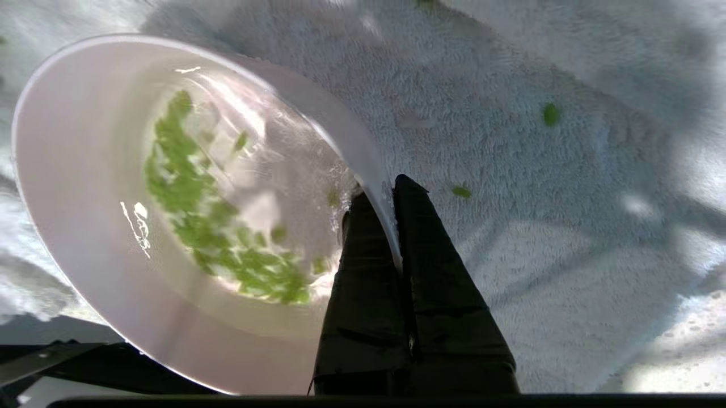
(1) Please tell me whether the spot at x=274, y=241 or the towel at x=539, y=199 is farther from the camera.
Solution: The spot at x=274, y=241.
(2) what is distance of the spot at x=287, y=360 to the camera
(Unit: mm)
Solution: 166 mm.
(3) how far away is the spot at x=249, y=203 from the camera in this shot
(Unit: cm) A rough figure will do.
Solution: 16 cm.
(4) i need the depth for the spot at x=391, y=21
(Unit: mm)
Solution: 121 mm.
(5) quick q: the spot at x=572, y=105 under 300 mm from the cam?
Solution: Yes.
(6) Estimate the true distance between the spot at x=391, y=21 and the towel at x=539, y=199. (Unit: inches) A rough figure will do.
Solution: 3 in.
